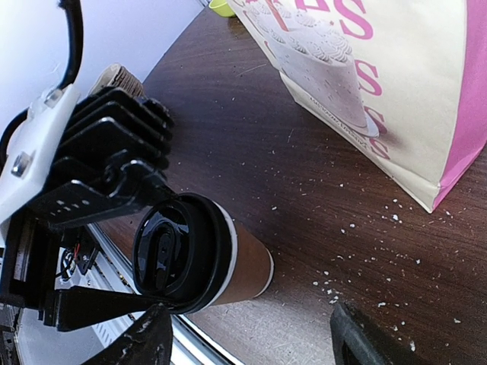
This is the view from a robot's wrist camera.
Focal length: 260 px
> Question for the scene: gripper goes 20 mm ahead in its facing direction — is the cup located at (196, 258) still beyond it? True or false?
true
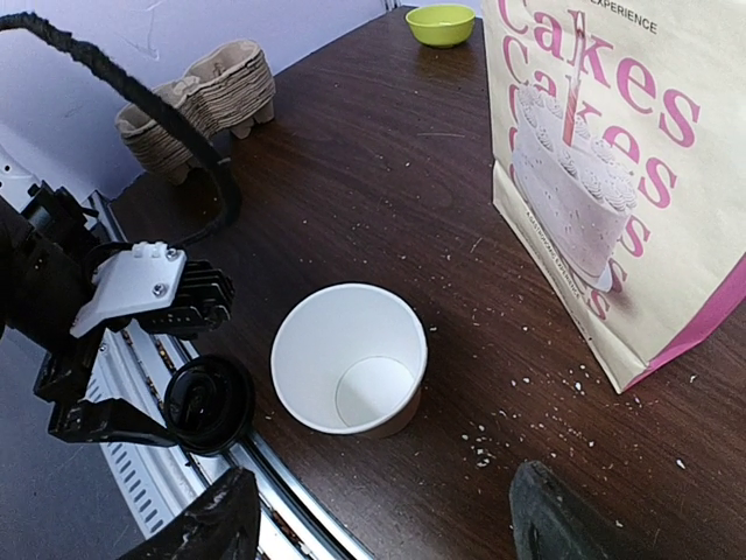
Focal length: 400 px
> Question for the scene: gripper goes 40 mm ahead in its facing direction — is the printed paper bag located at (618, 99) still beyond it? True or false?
true
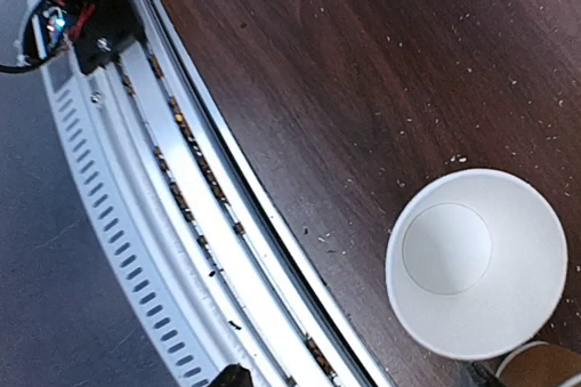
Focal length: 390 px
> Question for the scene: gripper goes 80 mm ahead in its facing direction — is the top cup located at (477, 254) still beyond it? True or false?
true
